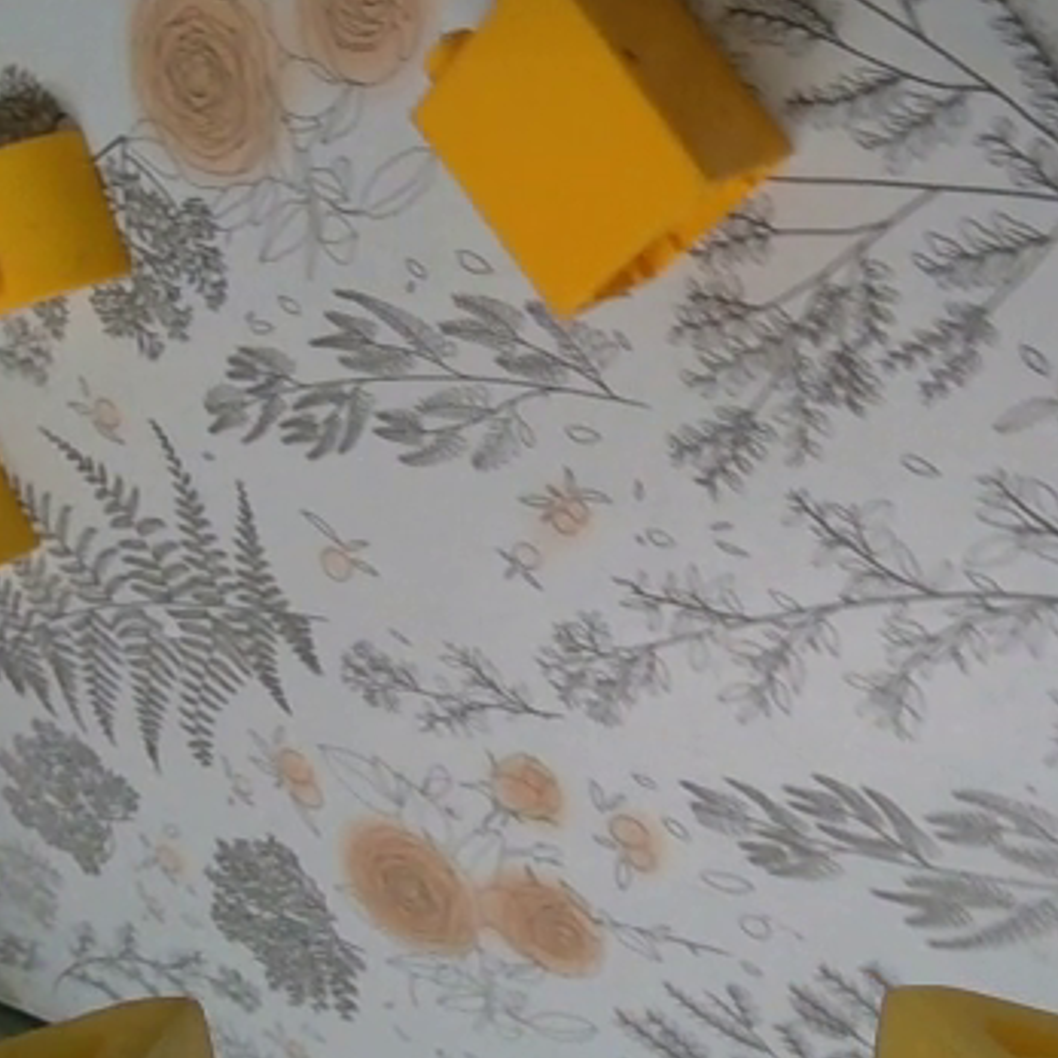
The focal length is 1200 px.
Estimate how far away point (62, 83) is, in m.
0.253
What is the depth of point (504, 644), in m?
0.252
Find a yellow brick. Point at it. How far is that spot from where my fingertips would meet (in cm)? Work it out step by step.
Where the fingertips would meet: pixel (545, 1047), depth ≈ 9.3 cm
Yellow brick: pixel (593, 120), depth ≈ 16.1 cm
Forward = object depth - fingertip depth = 16.1 - 9.3 = 6.8 cm
Right of the fingertips ≈ 0.7 cm
Down from the fingertips ≈ -10.0 cm
Straight-line distance = √(forward² + right² + down²) = √(6.8² + 0.7² + (-10.0)²) = 12.1 cm
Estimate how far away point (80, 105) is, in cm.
25.2
